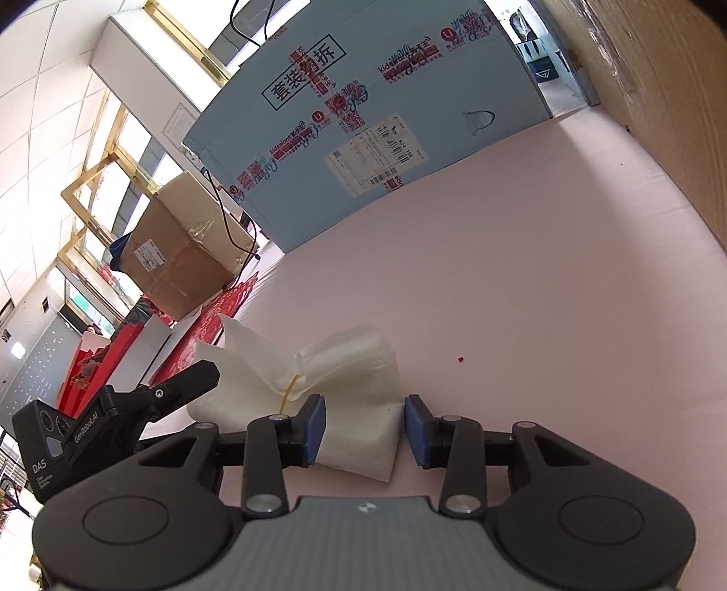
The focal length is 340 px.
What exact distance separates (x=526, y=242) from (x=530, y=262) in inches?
0.86

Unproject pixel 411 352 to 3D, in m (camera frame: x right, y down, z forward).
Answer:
(0.028, 0.017, 0.202)

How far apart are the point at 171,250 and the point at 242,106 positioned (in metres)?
0.46

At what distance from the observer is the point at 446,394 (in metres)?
0.16

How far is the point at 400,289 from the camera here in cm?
25.8

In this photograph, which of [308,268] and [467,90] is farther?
[308,268]

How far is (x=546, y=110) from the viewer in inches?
11.54

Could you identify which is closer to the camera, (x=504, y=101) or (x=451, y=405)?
(x=451, y=405)

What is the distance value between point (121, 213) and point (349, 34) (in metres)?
4.50

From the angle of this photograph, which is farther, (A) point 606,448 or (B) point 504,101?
(B) point 504,101

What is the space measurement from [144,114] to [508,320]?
100.85 inches

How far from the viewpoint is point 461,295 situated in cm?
20.7

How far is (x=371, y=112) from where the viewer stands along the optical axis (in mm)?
362

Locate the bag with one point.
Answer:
(350, 364)

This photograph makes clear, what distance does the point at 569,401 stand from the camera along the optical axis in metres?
0.12

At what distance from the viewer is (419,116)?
35.0 cm

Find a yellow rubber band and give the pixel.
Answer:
(290,388)

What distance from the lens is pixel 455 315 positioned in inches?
7.81

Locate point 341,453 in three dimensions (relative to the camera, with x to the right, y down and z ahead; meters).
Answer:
(-0.010, 0.055, 0.137)
